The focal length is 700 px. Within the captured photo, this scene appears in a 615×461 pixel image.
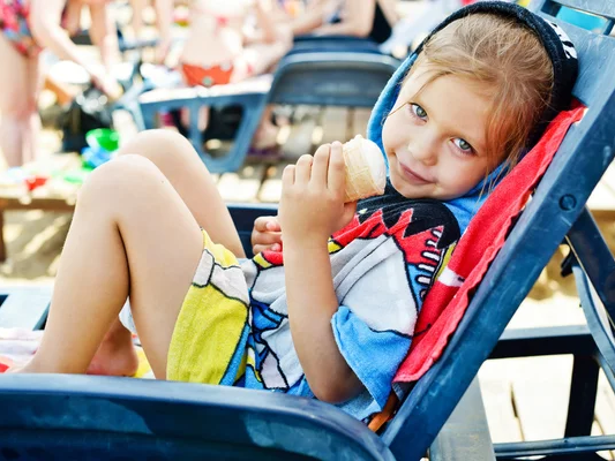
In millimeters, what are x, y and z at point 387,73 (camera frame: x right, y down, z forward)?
(470, -930, 4134)

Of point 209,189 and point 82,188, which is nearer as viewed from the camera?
point 82,188

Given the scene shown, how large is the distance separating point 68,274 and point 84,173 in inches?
106

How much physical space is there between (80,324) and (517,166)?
0.85m

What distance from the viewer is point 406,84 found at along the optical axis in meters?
1.44

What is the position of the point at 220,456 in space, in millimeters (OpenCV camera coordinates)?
(-126, 329, 1020)

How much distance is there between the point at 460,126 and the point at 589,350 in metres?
0.77

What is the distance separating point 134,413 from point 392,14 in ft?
17.3

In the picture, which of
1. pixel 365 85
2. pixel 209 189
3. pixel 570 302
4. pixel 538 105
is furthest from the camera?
pixel 365 85

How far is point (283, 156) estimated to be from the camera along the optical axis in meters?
4.82

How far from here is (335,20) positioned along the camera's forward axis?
6.34m

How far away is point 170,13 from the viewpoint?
5.34 m

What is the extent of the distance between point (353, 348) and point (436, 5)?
14.4 feet

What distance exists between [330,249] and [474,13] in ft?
1.85

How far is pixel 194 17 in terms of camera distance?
4.42m

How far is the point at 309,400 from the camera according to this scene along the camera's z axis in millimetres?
1016

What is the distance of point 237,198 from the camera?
3940 mm

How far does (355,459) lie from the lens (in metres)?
0.96

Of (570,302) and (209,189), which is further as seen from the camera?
(570,302)

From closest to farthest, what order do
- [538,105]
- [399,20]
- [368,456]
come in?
[368,456], [538,105], [399,20]

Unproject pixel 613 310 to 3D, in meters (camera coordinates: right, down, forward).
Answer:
(0.45, 0.12, 1.04)

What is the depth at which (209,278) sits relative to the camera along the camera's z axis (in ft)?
4.52

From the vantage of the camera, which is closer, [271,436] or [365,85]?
[271,436]
